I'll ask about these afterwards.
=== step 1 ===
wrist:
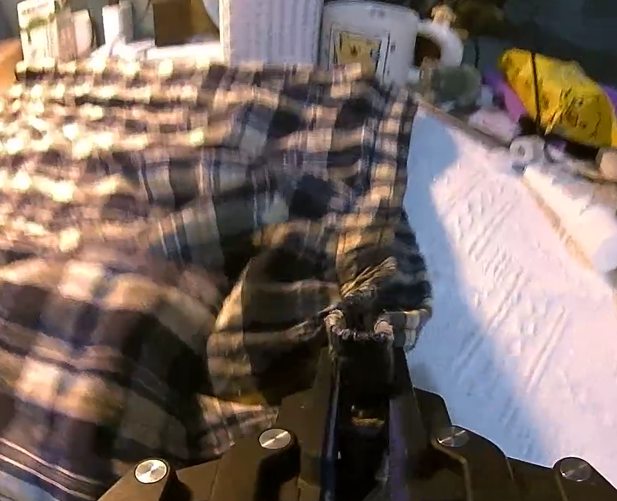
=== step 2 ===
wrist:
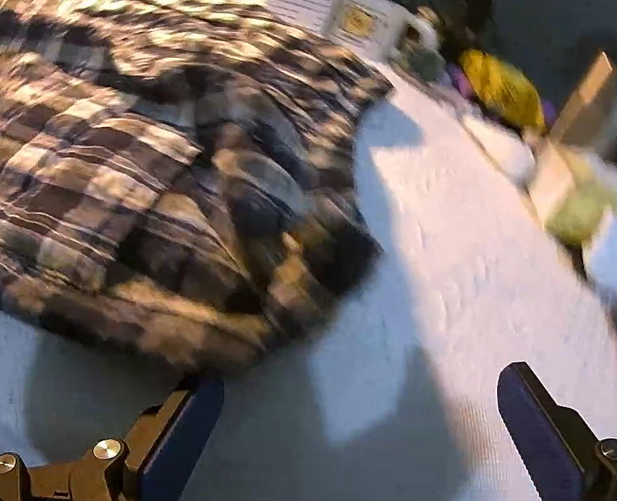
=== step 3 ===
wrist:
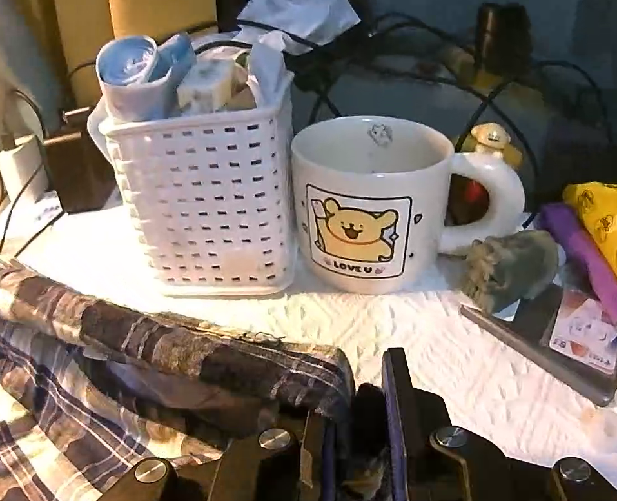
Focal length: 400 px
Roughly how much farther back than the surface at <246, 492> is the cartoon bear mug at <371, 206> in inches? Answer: 5.6 in.
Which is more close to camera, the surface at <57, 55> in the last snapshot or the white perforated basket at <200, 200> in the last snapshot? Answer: The white perforated basket at <200, 200> in the last snapshot.
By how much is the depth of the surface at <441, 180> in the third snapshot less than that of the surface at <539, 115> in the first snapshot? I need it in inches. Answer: 3.4 in.
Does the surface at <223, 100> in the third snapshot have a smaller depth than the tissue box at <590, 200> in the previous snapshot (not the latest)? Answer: Yes.
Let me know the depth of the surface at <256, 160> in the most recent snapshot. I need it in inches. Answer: 7.7 in.
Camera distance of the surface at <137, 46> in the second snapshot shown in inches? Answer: 9.7 in.
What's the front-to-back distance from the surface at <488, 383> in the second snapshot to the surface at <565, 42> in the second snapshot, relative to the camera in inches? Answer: 18.2 in.
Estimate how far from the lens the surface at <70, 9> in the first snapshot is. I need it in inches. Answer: 14.9 in.
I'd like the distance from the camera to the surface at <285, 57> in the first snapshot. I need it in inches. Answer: 13.8 in.
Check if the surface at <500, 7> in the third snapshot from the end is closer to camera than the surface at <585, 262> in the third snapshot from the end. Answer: No.
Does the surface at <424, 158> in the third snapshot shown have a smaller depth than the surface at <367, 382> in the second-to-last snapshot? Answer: No.
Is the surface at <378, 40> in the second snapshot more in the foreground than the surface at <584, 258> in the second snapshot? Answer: No.
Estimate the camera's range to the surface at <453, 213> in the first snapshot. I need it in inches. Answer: 9.5 in.
